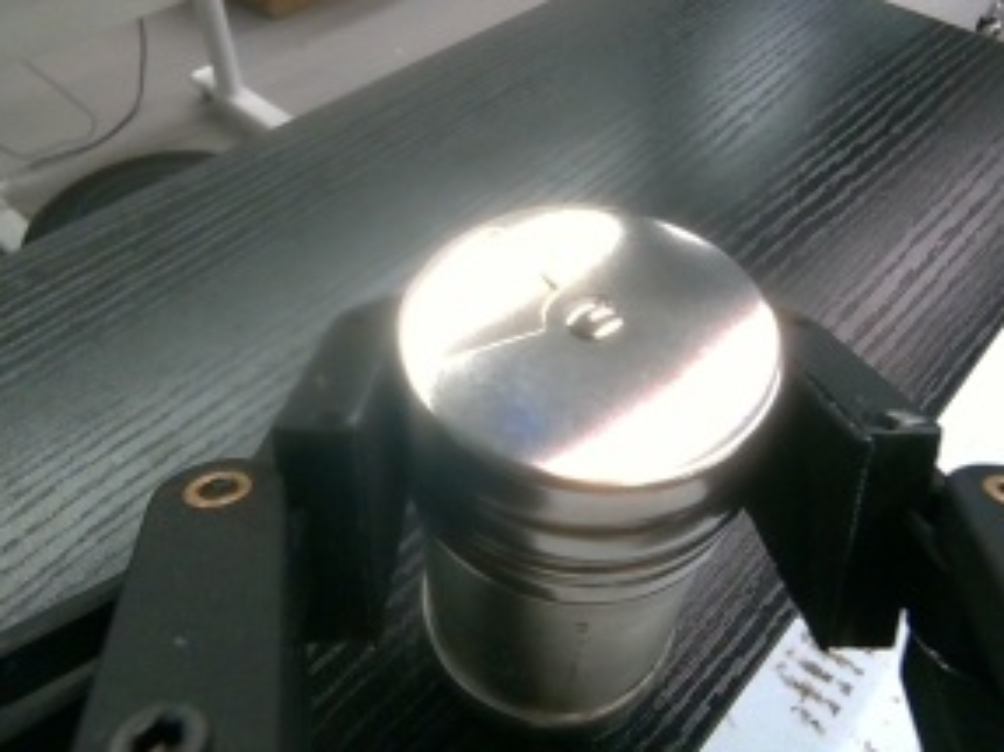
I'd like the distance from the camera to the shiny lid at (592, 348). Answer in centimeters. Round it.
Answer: about 7 centimeters
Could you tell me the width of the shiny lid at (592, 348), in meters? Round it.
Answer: about 0.03 meters
